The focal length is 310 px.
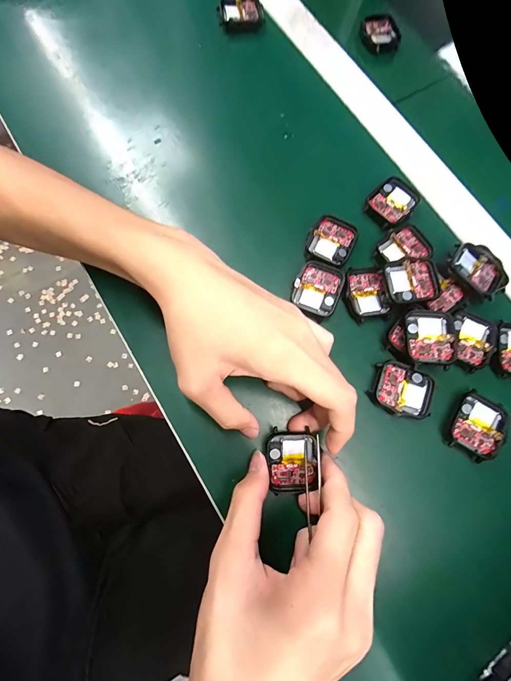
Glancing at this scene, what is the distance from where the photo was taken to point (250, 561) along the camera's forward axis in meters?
0.178

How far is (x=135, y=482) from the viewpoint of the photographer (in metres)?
0.368

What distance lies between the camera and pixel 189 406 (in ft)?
0.790

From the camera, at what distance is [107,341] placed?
1001 millimetres

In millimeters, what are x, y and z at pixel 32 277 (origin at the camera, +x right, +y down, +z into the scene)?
(-752, -211, 1042)

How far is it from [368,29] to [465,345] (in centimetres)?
35.5

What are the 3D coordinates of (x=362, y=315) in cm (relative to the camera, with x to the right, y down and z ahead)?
(8.8, -2.0, 25.4)

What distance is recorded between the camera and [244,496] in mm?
199

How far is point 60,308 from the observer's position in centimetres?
102.0

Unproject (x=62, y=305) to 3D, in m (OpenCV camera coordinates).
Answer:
(-0.640, -0.115, 1.025)

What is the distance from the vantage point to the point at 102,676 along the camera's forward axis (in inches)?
11.39

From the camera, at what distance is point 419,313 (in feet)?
0.808

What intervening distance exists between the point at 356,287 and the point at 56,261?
1.110 m

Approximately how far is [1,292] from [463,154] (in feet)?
4.204

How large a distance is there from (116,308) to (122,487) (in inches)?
9.02

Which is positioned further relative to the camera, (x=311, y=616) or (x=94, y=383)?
(x=94, y=383)

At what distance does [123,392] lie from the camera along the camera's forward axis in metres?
0.961

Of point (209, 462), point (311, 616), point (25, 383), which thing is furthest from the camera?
point (25, 383)

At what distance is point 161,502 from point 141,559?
58 millimetres

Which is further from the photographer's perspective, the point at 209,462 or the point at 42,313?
the point at 42,313

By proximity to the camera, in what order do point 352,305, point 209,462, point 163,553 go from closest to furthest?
point 209,462 → point 352,305 → point 163,553

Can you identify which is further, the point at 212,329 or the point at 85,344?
the point at 85,344

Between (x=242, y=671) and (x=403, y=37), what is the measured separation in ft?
1.752
